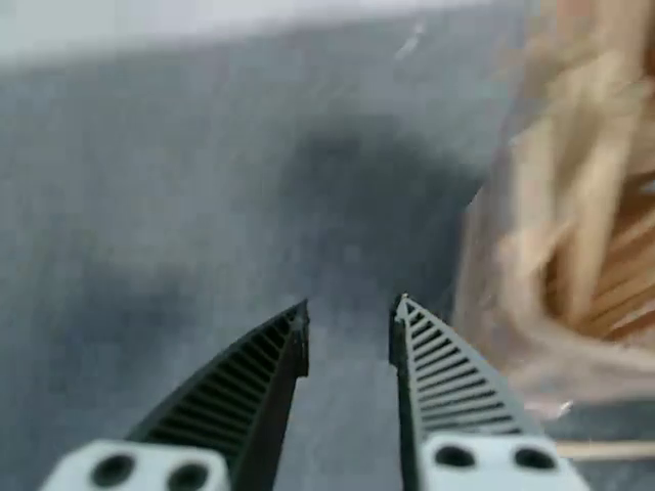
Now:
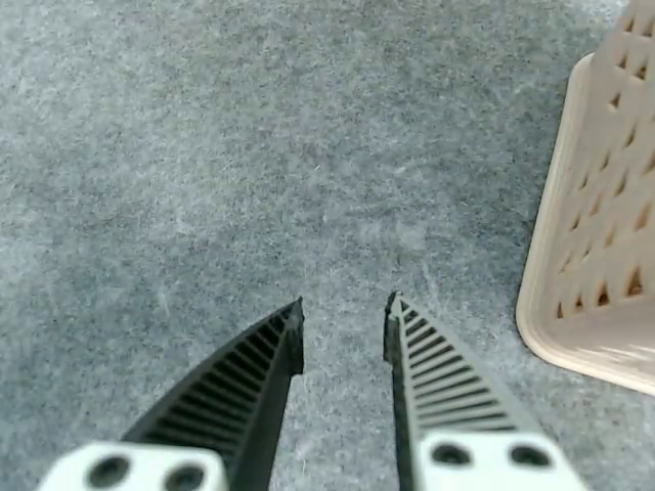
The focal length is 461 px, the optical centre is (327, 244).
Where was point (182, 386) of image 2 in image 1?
on the gripper
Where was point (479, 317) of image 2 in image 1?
hidden
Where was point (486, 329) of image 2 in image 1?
hidden
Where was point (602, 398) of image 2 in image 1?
hidden
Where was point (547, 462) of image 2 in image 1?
on the gripper
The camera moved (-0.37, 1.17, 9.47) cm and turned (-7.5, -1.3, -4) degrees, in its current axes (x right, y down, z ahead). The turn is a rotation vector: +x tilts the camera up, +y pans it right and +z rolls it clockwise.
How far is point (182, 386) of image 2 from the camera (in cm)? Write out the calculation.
Match in image 1: it moves with the camera, so can't triangulate
Estimated depth ~ 9.5 cm
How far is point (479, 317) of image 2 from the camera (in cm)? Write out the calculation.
Match in image 1: hidden, so can't triangulate
Estimated depth ~ 18.6 cm
